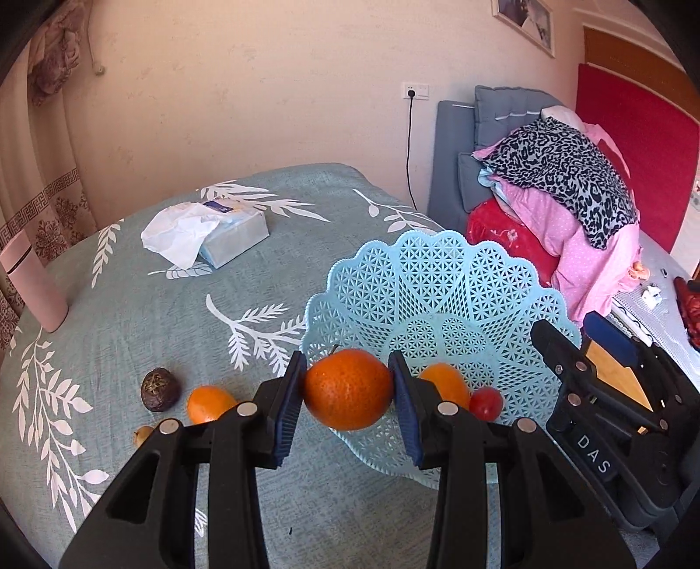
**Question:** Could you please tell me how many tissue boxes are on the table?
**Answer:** One tissue box.

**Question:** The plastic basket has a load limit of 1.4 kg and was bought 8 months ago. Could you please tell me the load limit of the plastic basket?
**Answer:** 1.4 kg

**Question:** What distance separates the light blue lacy plastic basket at x=437, y=284 from the tabletop at x=131, y=328 (cm)? Use a full sentence.
**Answer:** The tabletop at x=131, y=328 lies at a distance from the light blue lacy plastic basket at x=437, y=284 of about 34.5 centimeters.

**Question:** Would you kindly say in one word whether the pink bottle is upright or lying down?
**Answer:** Upright

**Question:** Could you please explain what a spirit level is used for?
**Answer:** A spirit level is used to check whether a surface is perfectly horizontal or vertical.

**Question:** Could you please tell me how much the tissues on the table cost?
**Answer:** I'm sorry, but I can't tell the price of the tissues from the photo.

**Question:** the big round orange at x=347, y=389 further from lens than the tabletop at x=131, y=328
True or false?
**Answer:** false

